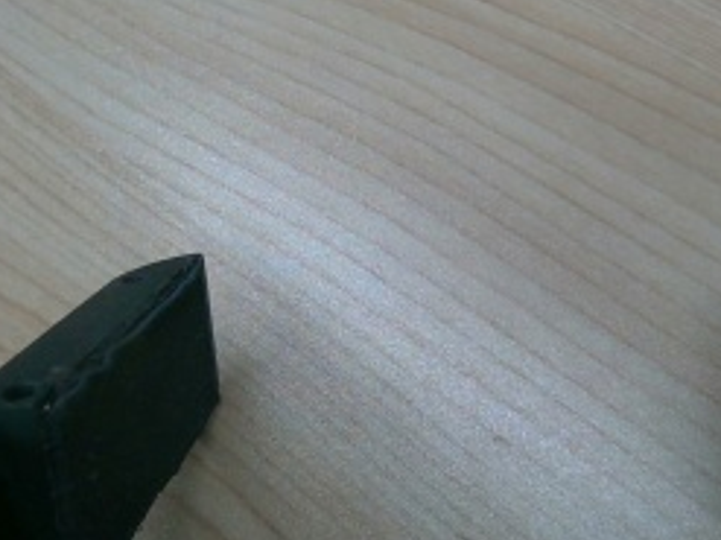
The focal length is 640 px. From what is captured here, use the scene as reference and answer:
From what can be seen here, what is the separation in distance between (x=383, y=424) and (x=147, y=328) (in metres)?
0.041

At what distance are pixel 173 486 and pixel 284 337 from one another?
1.06 inches

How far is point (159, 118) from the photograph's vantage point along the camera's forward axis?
0.129 m

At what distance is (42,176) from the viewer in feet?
0.414

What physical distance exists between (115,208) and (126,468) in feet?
0.207

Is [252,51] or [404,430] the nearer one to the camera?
[404,430]

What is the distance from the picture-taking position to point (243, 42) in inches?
5.33

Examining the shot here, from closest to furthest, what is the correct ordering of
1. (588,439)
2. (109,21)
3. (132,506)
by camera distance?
(132,506)
(588,439)
(109,21)

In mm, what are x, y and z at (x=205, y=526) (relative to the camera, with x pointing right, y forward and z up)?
(-22, 97, -37)

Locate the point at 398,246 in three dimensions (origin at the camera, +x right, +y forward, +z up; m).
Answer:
(0.007, 0.111, 0.004)

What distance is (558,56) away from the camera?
0.125m

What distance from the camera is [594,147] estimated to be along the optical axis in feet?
0.376

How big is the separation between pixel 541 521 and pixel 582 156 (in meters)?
0.064

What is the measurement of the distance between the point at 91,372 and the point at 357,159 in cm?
6.8

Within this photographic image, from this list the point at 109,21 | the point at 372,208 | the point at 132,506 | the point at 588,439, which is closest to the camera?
the point at 132,506

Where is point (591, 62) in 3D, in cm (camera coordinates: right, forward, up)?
(4.7, 12.3, 4.2)

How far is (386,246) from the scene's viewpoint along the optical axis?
111mm

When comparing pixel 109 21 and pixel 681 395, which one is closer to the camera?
pixel 681 395

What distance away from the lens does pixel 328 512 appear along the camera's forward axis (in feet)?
0.312

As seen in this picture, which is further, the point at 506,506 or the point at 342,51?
the point at 342,51

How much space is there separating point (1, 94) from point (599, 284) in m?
0.123

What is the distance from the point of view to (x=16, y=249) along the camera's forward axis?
0.120m

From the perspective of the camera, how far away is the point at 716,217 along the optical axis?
0.106m
